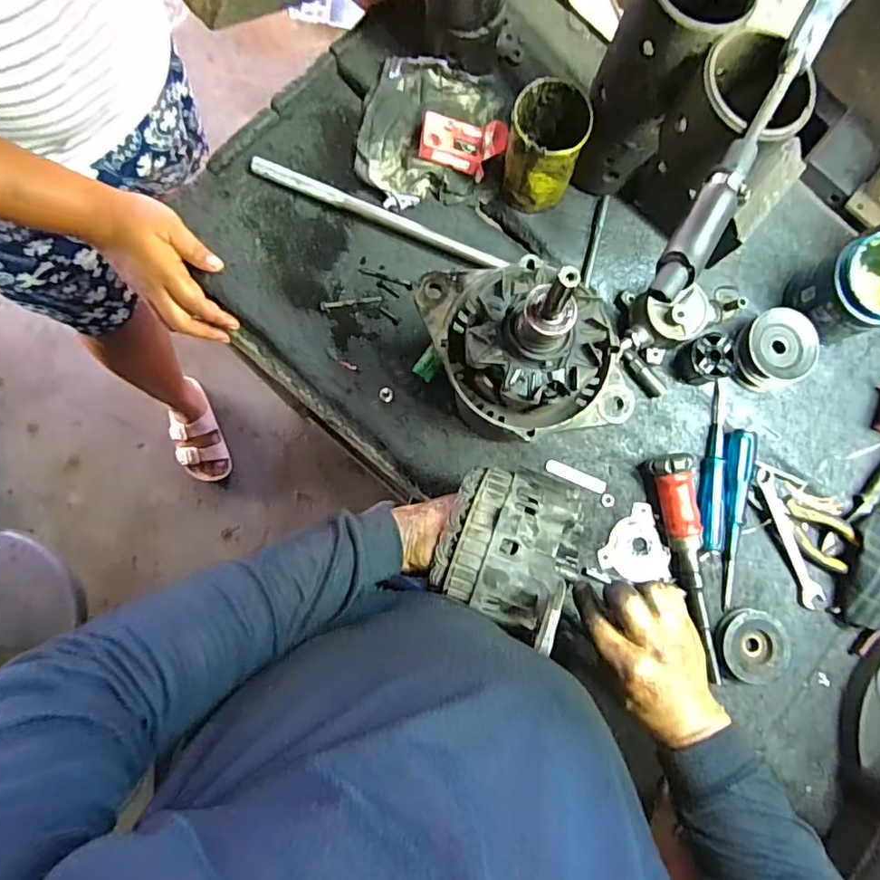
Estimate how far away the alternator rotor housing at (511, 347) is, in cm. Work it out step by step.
Opposite edges: (439, 361), (615, 330)
Physical size across the line of sight ≈ 13.3 cm
Size in pixels = √((615 - 439)² + (361 - 330)²) = 179 px
Focal length ≈ 540 px
Distance from the camera = focal length · physical size / size in pixels = 540 · 13.3 / 179 = 40.1 cm
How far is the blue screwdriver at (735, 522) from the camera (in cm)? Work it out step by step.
Opposite edges: (737, 429), (730, 609)
Physical size across the line of sight ≈ 19.5 cm
Size in pixels = √((737 - 730)² + (609 - 429)²) = 180 px
Distance from the camera = focal length · physical size / size in pixels = 540 · 19.5 / 180 = 58.5 cm
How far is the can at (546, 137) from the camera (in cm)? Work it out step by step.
Opposite edges: (567, 83), (514, 208)
Physical size across the line of sight ≈ 14.0 cm
Size in pixels = √((567 - 514)² + (208 - 83)²) = 136 px
Distance from the camera = focal length · physical size / size in pixels = 540 · 14.0 / 136 = 55.6 cm
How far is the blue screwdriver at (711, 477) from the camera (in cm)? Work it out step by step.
Opposite edges: (713, 383), (711, 553)
Physical size across the line of sight ≈ 18.7 cm
Size in pixels = √((713 - 711)² + (553 - 383)²) = 170 px
Distance from the camera = focal length · physical size / size in pixels = 540 · 18.7 / 170 = 59.4 cm
